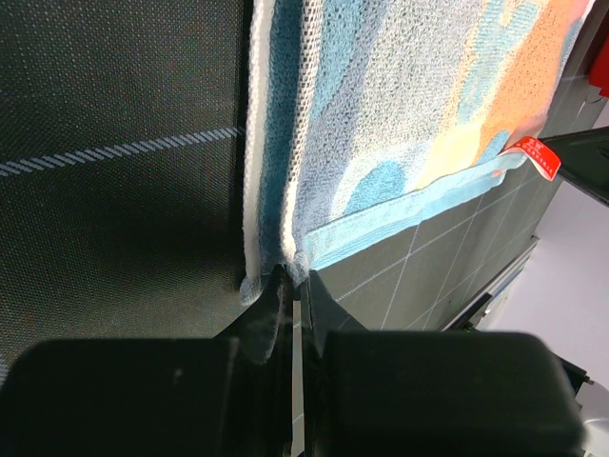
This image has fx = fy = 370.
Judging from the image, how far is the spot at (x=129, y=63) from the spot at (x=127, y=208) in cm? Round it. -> approx. 4 cm
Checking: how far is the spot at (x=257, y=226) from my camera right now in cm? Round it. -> approx. 12 cm
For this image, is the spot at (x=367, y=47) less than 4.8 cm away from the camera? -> no
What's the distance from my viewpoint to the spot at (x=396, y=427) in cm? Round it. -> approx. 3 cm
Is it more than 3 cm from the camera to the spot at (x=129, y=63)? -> yes
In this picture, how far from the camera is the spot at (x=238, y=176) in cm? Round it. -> approx. 12 cm
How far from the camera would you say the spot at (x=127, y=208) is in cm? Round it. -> approx. 10 cm
